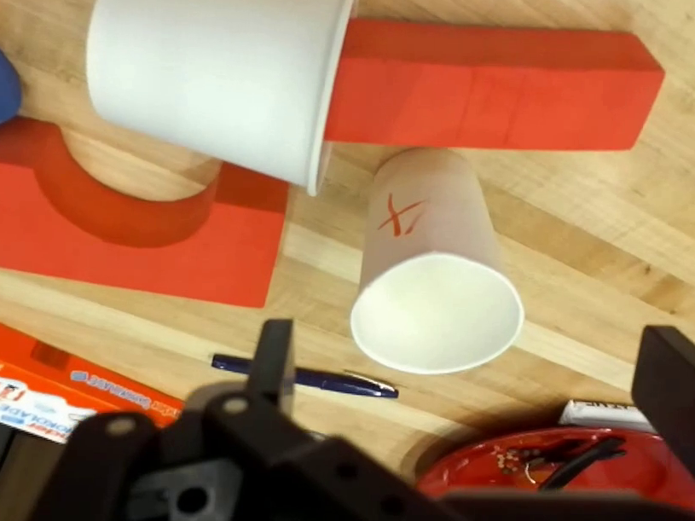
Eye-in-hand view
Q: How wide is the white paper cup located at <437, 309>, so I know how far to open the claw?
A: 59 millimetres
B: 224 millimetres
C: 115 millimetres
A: A
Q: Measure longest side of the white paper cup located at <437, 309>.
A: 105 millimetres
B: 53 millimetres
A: A
